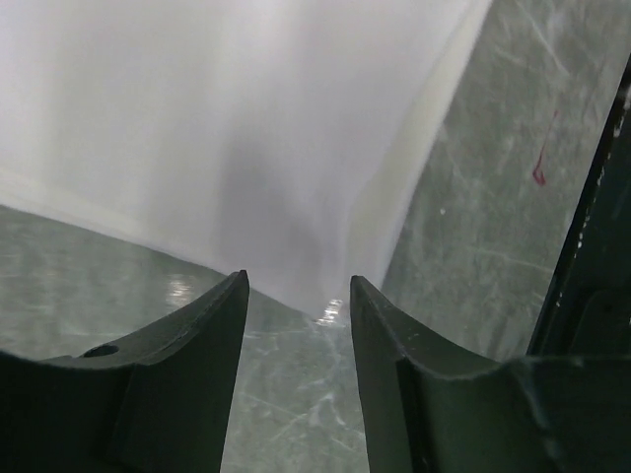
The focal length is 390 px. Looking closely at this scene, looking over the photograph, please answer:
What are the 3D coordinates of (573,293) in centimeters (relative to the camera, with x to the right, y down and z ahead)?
(15.8, 3.3, 23.2)

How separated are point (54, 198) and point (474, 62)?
219 millimetres

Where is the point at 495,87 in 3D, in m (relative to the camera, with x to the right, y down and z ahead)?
(0.095, -0.080, 0.201)

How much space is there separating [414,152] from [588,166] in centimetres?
10.5

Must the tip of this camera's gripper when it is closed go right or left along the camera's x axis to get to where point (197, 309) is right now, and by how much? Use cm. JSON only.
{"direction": "left", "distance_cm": 2.6}

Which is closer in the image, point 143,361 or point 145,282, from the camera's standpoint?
point 143,361

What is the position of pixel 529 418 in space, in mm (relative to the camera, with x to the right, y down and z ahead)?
(19, 15, 33)

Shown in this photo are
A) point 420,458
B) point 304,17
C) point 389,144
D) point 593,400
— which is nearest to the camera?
point 593,400

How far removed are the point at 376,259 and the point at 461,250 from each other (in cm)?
5.0

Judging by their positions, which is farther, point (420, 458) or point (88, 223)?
point (88, 223)

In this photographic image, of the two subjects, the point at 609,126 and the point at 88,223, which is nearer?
the point at 88,223

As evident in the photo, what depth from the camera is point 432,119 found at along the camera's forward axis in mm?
200

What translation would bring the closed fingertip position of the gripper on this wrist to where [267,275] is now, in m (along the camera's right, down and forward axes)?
(-0.019, 0.002, 0.056)

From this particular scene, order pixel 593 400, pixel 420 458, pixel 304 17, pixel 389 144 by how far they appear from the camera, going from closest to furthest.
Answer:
pixel 593 400 < pixel 420 458 < pixel 304 17 < pixel 389 144

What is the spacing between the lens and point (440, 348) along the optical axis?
0.266 feet

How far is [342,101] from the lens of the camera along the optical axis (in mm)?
190

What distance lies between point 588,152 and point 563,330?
0.354ft

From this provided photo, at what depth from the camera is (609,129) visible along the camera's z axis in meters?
0.215

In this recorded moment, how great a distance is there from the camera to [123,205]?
0.612 ft

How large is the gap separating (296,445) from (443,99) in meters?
0.215

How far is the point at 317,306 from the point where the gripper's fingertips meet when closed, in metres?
0.068

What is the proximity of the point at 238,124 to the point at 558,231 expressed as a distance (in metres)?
0.191

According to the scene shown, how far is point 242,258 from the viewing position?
201mm

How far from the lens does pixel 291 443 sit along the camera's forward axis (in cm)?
23.0

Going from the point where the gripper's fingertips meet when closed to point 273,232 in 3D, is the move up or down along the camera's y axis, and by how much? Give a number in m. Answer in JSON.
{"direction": "up", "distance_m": 0.021}

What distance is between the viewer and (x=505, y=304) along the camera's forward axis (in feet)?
0.754

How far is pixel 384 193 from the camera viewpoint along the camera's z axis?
20.5 cm
